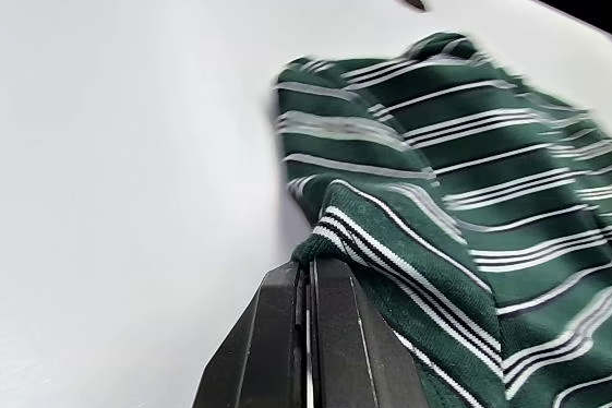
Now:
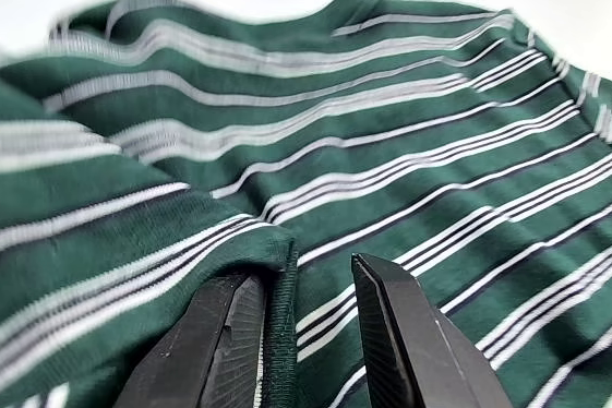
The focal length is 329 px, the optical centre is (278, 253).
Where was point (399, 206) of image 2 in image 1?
[499, 222]
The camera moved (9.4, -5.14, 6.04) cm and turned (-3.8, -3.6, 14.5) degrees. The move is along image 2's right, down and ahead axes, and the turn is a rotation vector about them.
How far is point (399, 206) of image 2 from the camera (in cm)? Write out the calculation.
In image 1: (499, 222)
Lens distortion: small
Corrected for the turn = (499, 222) rotated by (3.8, 3.6, -14.5) degrees = (515, 138)
Disparity in x = 515 - 399 = 116 px
Pixels from centre = 515 - 278 = 237 px
Depth = (focal length * move right - pixels from centre * move ahead) / disparity = (329 * 9.4 - 237 * 6.04) / 116 = (3092.6 - 1431.48) / 116 = 1661.12 / 116 = 14.3 cm
